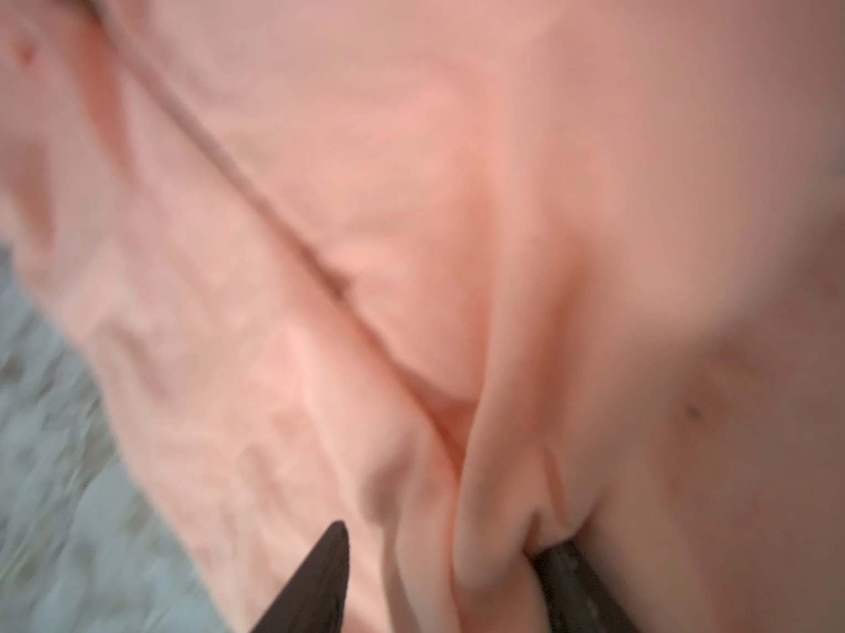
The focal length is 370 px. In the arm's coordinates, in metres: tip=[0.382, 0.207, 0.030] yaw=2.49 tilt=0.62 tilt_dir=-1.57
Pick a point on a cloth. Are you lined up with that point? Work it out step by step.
Cloth: at (408, 251)
Where the gripper would land, going straight down: (438, 539)
Error right in the image ≈ -0.008 m
Error up in the image ≈ 0.070 m
Image right, in the arm's axes = (cos(yaw), sin(yaw)) = (cos(2.49), sin(2.49)) = (-0.795, 0.606)
Image up, in the arm's axes = (-sin(yaw), cos(yaw)) = (-0.606, -0.795)
Move = error right · image right + error up · image up = -0.008 · (-0.795, 0.606) + 0.070 · (-0.606, -0.795) = (-0.036, -0.060) m
Target = tip + move = (0.382, 0.207) + (-0.036, -0.060) = (0.346, 0.147) m
Distance to move = √((-0.036)² + (-0.060)²) = 0.070 m
Lined up (within 0.02 m)? 0.070 ≥ 0.02, so no
